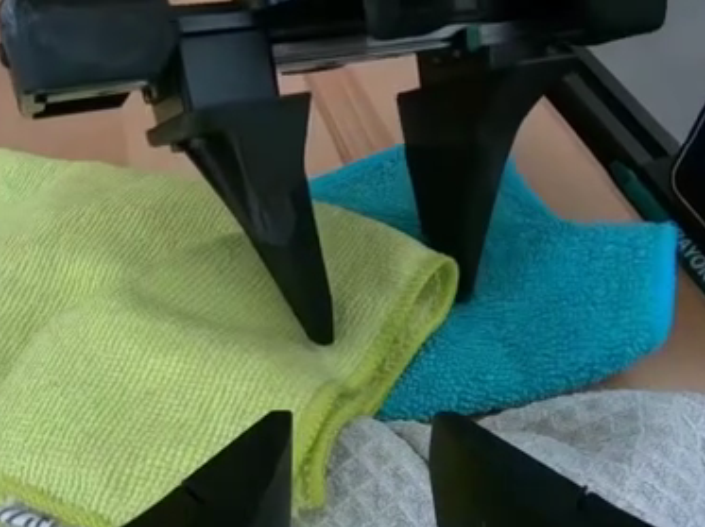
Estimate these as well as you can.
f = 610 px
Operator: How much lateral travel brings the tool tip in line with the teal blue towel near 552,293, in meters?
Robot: 0.066 meters to the right
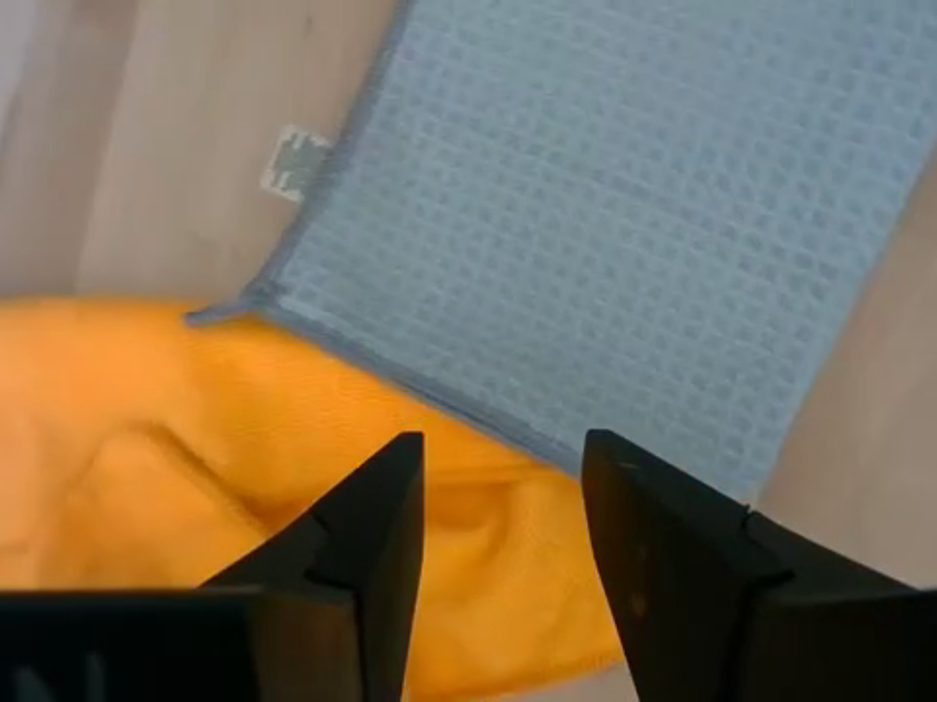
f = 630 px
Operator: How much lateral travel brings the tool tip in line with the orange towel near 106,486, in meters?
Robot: 0.132 meters to the left
